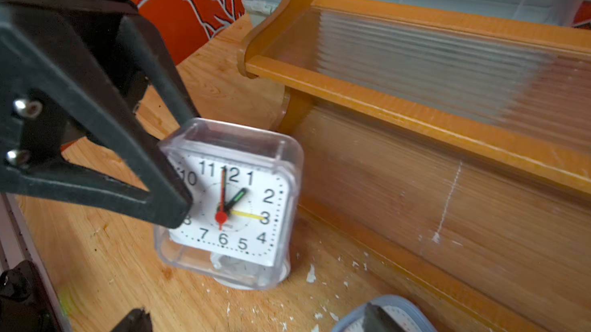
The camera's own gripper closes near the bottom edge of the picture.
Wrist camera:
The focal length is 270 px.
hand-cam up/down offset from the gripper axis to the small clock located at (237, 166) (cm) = up: 4
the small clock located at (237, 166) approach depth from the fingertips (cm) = 3
